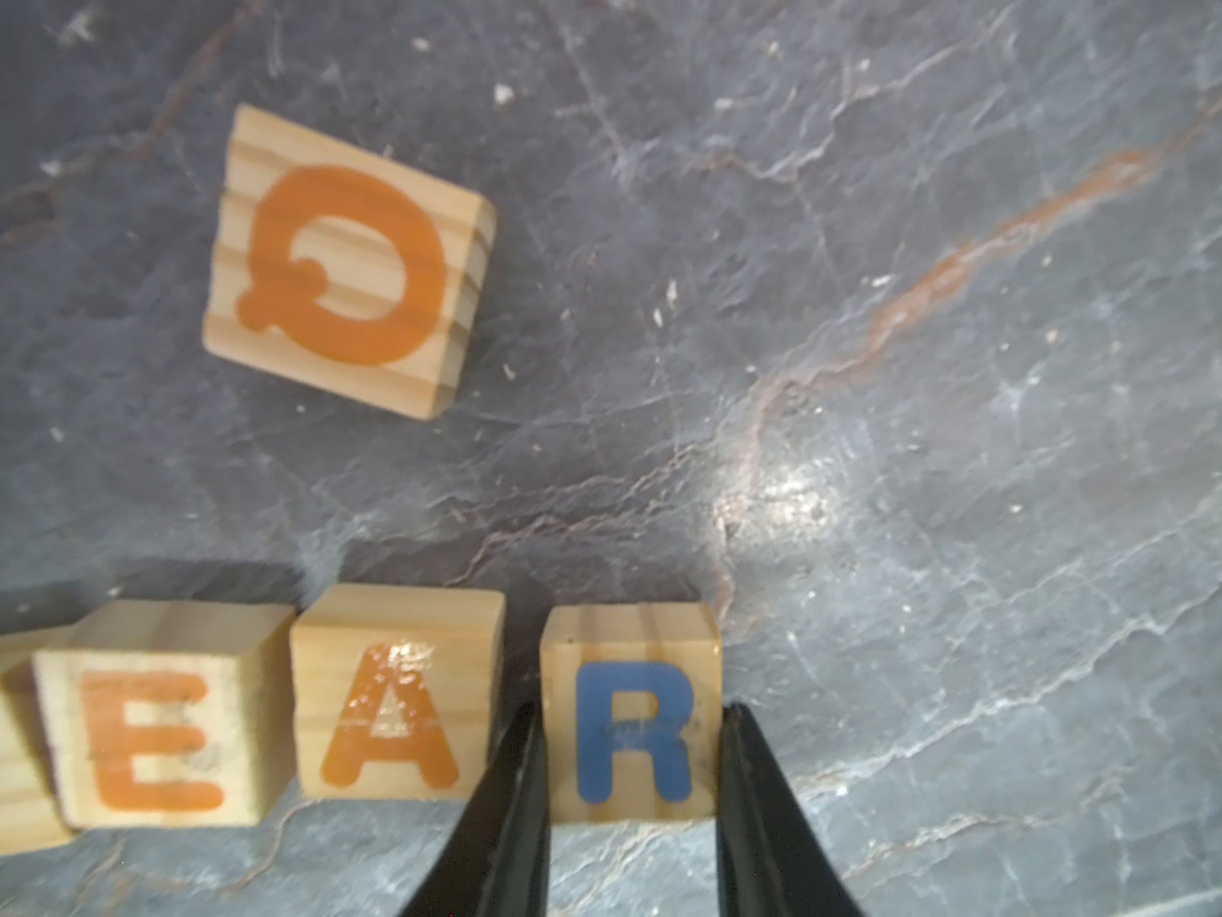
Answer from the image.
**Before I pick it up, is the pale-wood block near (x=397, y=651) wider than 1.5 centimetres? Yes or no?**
yes

